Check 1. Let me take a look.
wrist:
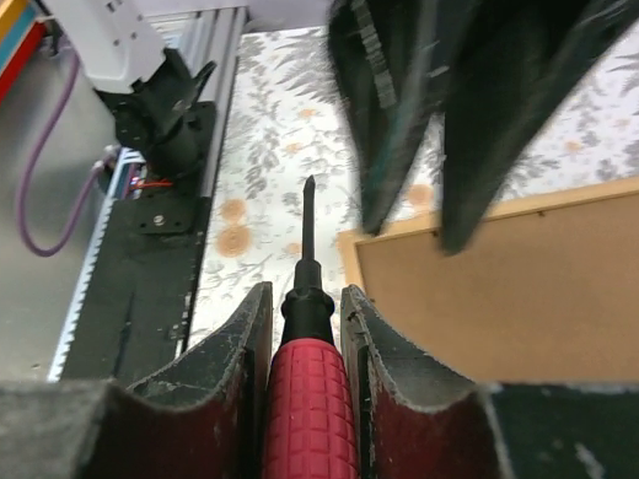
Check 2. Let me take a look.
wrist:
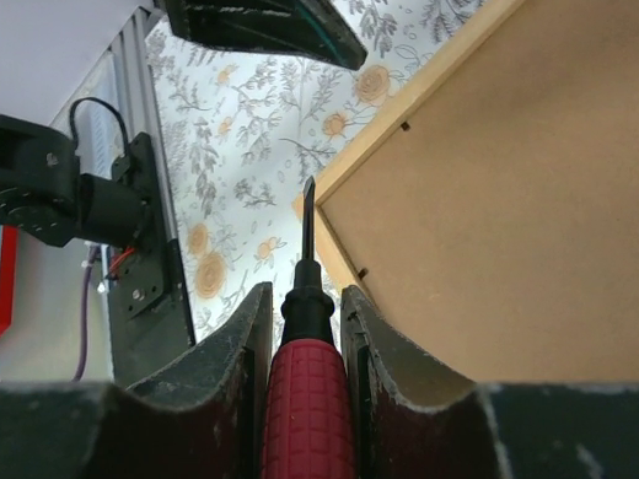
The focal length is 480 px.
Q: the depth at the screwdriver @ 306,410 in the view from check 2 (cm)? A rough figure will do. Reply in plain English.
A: Maybe 10 cm.
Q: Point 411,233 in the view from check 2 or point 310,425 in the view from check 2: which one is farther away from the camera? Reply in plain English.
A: Point 411,233 in the view from check 2 sits farther back.
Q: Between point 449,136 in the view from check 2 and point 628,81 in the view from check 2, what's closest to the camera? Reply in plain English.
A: I'd say point 628,81 in the view from check 2.
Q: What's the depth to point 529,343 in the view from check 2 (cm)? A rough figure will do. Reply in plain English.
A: 23 cm or so.
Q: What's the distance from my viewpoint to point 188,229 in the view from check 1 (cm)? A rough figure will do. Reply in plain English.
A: Looks like 51 cm.
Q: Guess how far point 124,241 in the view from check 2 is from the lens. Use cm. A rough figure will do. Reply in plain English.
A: Looks like 46 cm.
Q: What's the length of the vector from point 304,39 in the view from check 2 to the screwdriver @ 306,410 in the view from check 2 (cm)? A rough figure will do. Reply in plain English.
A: roughly 17 cm
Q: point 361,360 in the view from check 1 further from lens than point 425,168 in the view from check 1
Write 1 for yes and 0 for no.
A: 0
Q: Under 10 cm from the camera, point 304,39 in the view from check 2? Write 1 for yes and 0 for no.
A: 0
